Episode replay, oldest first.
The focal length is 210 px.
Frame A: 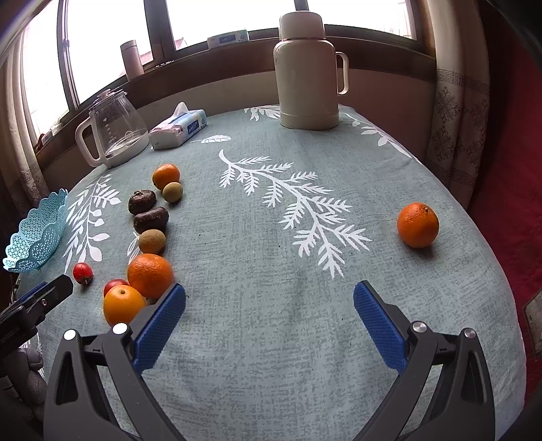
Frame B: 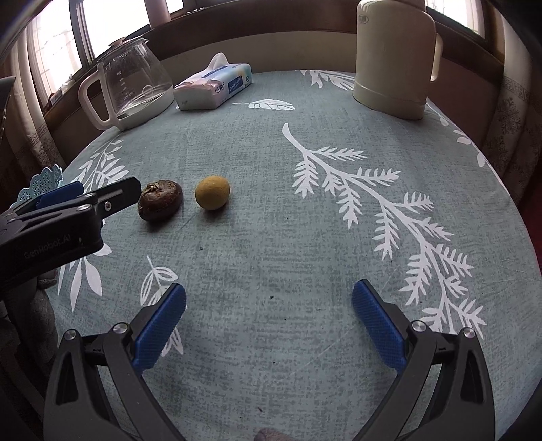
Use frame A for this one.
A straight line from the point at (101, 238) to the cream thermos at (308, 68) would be 43cm long.
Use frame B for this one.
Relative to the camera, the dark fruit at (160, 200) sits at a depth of 15cm.
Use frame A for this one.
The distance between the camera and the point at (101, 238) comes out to 22cm.
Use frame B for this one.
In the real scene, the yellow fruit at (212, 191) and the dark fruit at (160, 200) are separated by 5cm, point to point.
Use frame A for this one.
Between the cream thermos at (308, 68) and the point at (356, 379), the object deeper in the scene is the cream thermos at (308, 68).
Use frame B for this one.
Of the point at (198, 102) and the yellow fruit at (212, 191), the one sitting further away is the point at (198, 102).
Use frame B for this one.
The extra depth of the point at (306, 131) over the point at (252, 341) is 10cm.
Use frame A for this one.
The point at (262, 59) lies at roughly 49cm from the camera.
